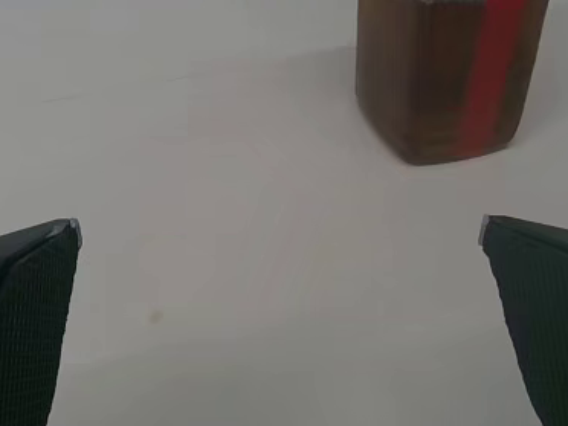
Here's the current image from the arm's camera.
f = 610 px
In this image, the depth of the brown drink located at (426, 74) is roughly 189 millimetres.
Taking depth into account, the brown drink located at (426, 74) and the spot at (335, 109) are 55 millimetres apart.
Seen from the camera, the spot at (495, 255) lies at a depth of 102 millimetres.
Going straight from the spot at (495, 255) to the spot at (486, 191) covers 100 millimetres.
